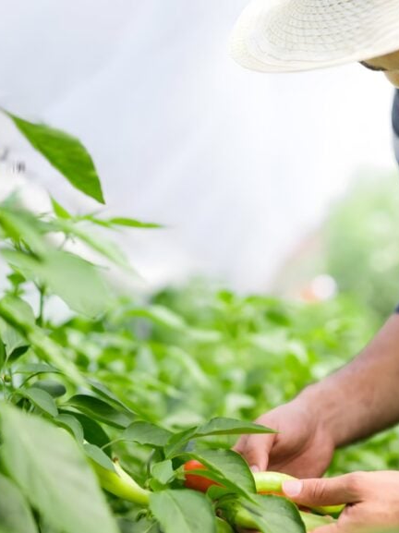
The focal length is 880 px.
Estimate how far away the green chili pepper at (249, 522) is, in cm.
72.3
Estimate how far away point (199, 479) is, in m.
0.78
